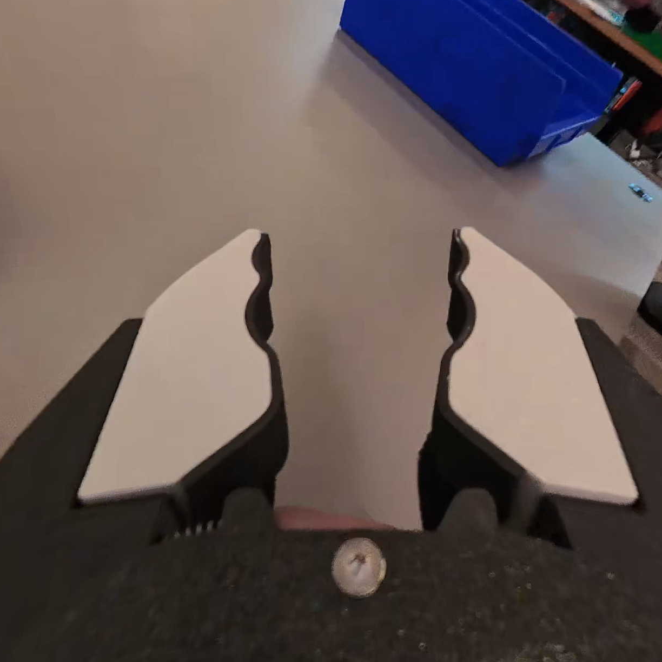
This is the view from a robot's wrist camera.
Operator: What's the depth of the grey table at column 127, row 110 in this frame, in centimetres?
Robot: 27.1 cm
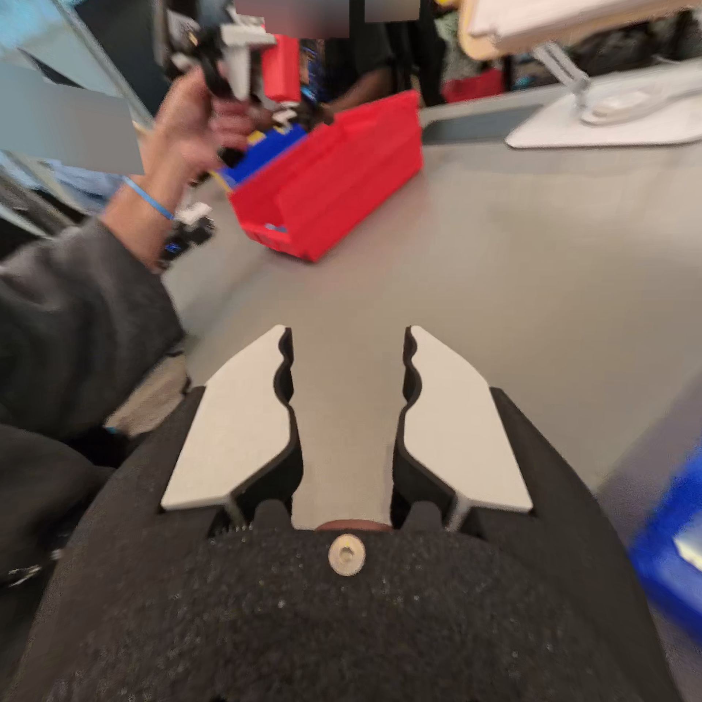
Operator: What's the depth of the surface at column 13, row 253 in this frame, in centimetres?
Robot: 96.6 cm
